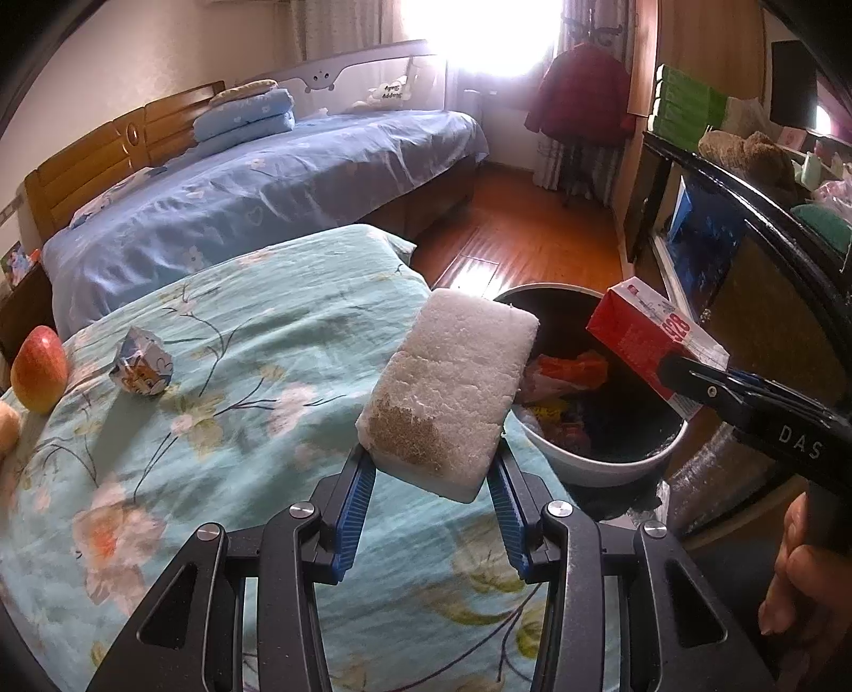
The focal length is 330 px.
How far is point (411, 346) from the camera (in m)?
0.120
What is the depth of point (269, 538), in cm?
6.4
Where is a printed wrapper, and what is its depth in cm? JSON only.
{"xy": [634, 320], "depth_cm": 14.9}
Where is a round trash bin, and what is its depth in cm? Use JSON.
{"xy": [625, 400], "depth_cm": 30.7}
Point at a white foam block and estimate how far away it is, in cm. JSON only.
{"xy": [430, 423], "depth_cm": 10.3}
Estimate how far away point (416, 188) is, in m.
1.004
